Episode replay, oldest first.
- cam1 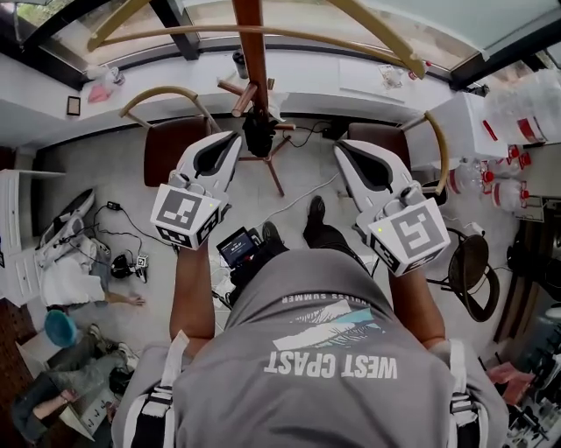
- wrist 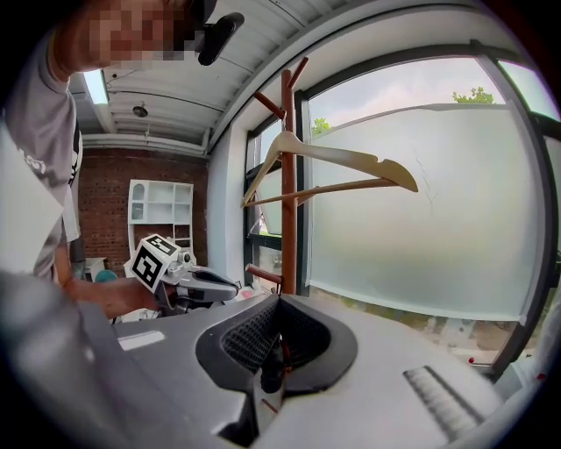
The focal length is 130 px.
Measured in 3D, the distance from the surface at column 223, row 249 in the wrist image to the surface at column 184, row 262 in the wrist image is 1.52m.
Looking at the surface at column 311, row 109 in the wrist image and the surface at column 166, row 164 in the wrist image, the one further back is the surface at column 166, row 164 in the wrist image.
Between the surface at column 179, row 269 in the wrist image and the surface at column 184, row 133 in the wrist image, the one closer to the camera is the surface at column 179, row 269 in the wrist image.
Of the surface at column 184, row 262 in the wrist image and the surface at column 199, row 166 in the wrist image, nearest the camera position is the surface at column 184, row 262 in the wrist image.
